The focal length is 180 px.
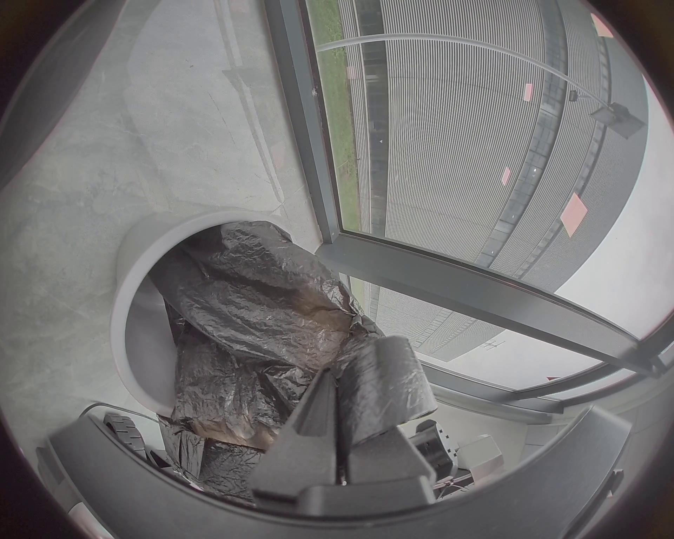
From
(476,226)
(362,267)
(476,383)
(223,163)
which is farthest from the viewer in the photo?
(476,383)

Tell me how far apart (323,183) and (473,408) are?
101.96 inches

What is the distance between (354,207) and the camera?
649 mm

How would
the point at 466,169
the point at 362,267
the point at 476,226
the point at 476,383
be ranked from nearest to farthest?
the point at 466,169 → the point at 476,226 → the point at 362,267 → the point at 476,383

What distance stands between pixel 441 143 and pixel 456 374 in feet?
6.24

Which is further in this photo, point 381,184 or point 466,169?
point 381,184

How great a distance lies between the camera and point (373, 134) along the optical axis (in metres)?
0.42

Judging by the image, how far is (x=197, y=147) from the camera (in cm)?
23.5

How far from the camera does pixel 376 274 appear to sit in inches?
24.26

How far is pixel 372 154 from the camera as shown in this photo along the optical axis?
18.21 inches

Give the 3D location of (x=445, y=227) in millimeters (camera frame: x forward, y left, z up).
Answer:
(528, -351, 139)

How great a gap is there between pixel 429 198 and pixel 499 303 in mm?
419

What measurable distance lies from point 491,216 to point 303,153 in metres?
0.57

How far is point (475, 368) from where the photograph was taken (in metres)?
1.22

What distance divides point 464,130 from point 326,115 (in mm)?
361

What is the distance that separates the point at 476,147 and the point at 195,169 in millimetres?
600

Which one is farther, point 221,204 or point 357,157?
point 357,157

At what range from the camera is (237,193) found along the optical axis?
0.35m

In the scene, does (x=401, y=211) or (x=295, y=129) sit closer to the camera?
(x=295, y=129)

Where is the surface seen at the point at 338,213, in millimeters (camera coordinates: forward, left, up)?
(692, -7, 220)

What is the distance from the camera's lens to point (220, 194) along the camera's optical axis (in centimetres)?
31.7

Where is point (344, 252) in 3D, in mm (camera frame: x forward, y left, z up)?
(695, -29, 70)

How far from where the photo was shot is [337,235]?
2.453 feet
